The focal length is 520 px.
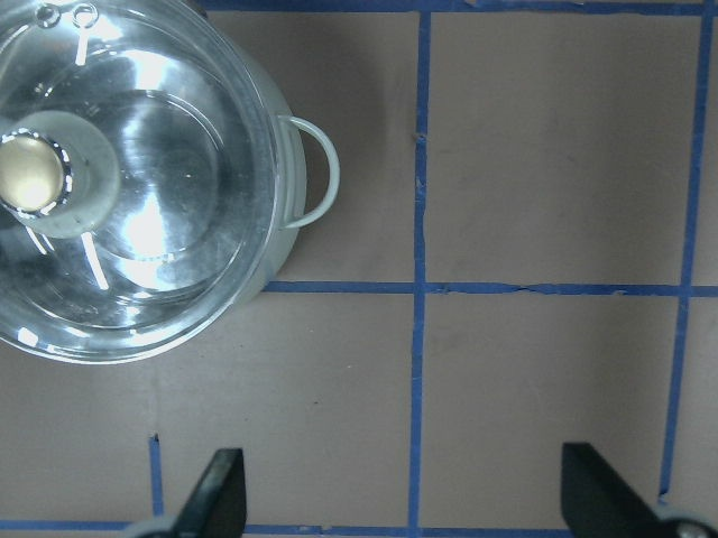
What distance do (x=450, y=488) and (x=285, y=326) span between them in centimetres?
21.6

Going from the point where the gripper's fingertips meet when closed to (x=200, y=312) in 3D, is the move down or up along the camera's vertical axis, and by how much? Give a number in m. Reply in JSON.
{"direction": "up", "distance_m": 0.030}

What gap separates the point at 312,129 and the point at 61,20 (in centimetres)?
17.5

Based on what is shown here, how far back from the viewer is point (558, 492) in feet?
1.60

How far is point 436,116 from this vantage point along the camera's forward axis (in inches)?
17.29

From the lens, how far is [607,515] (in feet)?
0.39

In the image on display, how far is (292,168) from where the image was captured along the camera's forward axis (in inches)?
13.11

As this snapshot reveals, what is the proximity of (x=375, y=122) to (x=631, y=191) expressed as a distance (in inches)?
8.92

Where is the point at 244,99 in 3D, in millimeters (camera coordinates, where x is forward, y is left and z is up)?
(315, 71, 103)

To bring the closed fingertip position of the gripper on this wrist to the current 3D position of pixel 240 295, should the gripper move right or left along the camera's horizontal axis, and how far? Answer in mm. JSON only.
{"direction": "left", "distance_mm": 89}

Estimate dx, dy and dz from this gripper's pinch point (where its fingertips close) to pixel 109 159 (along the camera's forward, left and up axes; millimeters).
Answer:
(126, 150, 118)

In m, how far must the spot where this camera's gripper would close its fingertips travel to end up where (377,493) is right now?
0.36

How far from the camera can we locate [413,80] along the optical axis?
43.5 cm

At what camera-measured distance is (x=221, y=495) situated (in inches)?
4.78

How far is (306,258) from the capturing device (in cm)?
45.8

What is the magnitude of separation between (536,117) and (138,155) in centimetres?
31.9

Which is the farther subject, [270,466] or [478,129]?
[270,466]

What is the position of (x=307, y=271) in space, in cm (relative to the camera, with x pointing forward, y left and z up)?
(46.0, 4.7, -0.2)

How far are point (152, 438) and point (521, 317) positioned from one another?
356 mm

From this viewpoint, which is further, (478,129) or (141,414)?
(141,414)

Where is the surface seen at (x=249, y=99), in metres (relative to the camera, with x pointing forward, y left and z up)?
(0.314, 0.067, 0.102)

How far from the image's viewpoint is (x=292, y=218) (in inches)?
13.40

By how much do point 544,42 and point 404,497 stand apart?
1.381 ft

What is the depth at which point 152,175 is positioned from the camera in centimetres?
38.7
